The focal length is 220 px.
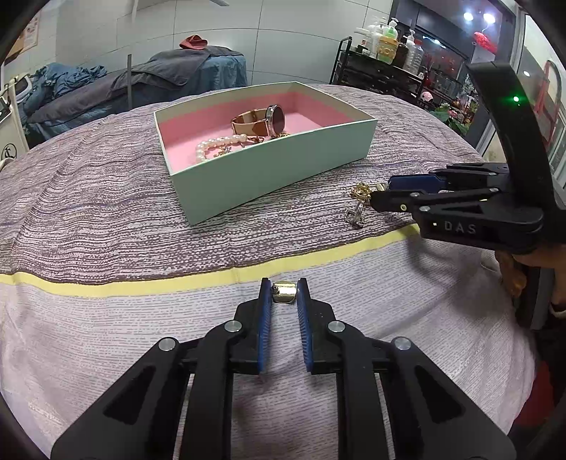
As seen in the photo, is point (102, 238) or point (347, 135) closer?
point (102, 238)

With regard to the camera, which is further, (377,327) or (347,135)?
(347,135)

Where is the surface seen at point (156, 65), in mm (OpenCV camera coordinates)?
(-470, -607, 536)

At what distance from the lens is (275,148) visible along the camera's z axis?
5.84 inches

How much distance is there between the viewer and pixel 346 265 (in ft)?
0.454

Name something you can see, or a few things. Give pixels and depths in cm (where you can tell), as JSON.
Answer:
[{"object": "mint-green box", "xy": [268, 176], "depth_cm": 16.5}, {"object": "striped purple cloth", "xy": [88, 198]}, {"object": "black shelf", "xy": [375, 70], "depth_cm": 63.9}, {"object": "yellow band", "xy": [141, 285]}, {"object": "brown-strapped watch", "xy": [274, 120], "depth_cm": 21.9}, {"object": "pearl bracelet", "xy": [212, 143]}]

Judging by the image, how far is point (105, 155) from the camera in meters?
0.207

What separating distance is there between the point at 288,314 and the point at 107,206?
0.614 ft

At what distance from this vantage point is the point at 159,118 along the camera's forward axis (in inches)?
7.72

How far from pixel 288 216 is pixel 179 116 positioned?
18.1cm

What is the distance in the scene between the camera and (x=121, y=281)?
0.116m

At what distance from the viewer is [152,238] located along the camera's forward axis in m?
0.143

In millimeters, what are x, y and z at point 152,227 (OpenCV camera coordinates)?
(-102, -1, 149)

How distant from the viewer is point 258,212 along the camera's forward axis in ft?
0.545

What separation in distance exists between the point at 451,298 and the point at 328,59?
1.382m

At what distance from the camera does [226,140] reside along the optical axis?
224 millimetres

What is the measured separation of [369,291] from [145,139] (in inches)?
12.19

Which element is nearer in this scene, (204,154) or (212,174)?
(212,174)
